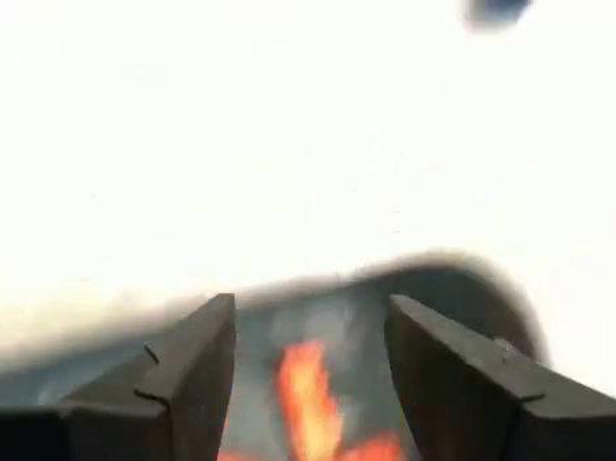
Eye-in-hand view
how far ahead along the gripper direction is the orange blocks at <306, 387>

12.9 centimetres

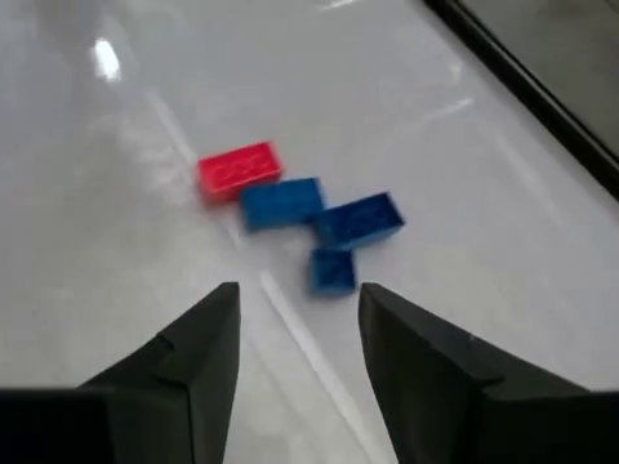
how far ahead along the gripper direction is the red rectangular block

23.6 centimetres

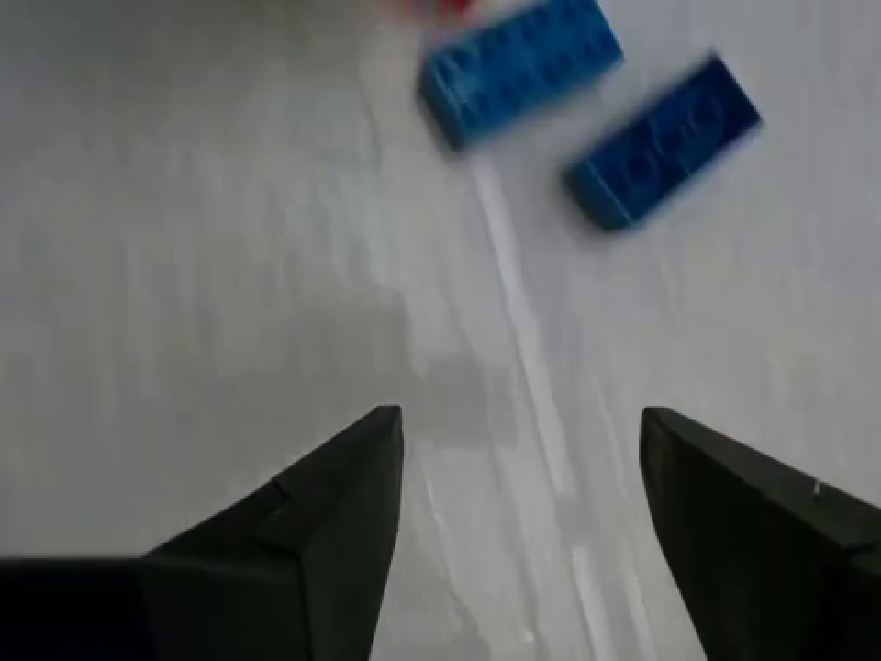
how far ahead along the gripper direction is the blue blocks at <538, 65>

12.5 centimetres

